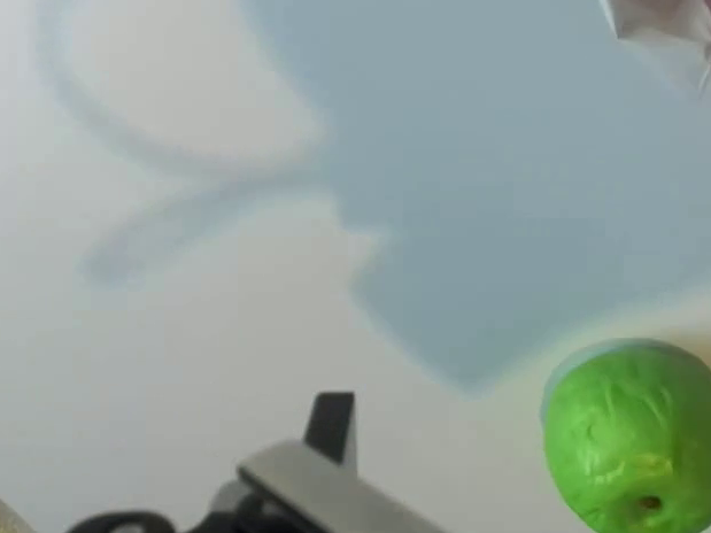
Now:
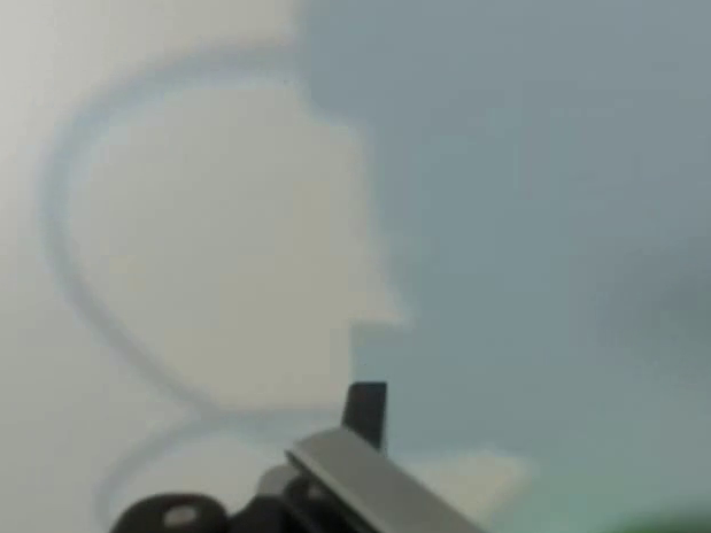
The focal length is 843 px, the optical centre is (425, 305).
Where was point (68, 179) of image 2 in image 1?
[268, 210]
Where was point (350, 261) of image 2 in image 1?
[438, 260]
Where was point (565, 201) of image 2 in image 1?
[561, 233]
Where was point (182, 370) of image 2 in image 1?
[322, 319]
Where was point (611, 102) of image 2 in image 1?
[589, 187]
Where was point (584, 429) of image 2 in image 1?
[561, 349]
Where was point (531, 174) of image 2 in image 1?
[545, 219]
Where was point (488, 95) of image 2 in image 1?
[526, 180]
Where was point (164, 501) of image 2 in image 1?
on the gripper
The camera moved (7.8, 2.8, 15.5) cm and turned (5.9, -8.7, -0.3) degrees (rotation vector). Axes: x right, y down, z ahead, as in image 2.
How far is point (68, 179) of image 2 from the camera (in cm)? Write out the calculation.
In image 1: (268, 210)
Lens distortion: small
With the camera's turn undone = (268, 210) rotated by (-5.9, 8.7, 0.3) degrees = (399, 298)
Disparity in x = 399 - 68 = 331 px
Pixels from centre = 399 - 425 = -26 px
Depth = (focal length * move right - pixels from centre * move ahead) / disparity = (843 * 7.8 - (-26) * 15.5) / 331 = (6575.4 - (-403)) / 331 = 6978.4 / 331 = 21.1 cm
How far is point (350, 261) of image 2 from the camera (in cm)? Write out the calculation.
In image 1: (438, 260)
Lens distortion: small
With the camera's turn undone = (438, 260) rotated by (-5.9, 8.7, 0.3) degrees = (567, 347)
Disparity in x = 567 - 350 = 217 px
Pixels from centre = 567 - 425 = 142 px
Depth = (focal length * move right - pixels from centre * move ahead) / disparity = (843 * 7.8 - 142 * 15.5) / 217 = (6575.4 - 2201) / 217 = 4374.4 / 217 = 20.2 cm
